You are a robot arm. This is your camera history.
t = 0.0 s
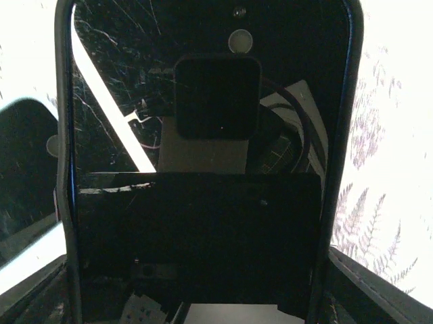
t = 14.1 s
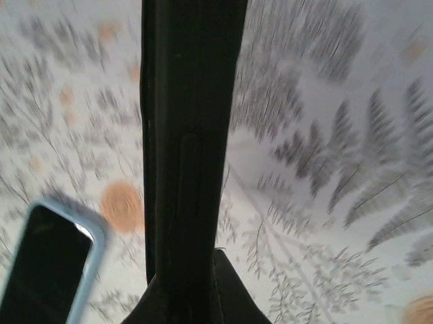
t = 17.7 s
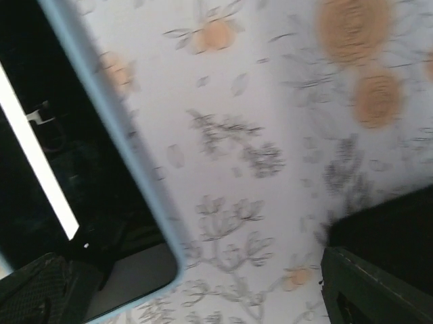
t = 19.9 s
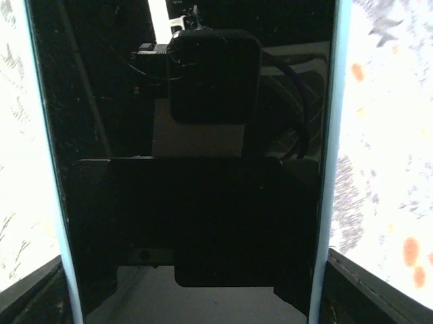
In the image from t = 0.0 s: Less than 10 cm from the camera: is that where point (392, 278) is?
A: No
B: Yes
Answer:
A
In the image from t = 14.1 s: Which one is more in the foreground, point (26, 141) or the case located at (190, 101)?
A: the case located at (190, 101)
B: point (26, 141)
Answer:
A
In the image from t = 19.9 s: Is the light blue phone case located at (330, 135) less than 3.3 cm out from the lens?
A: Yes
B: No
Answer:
B
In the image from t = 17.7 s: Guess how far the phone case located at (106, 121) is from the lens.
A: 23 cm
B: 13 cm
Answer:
B
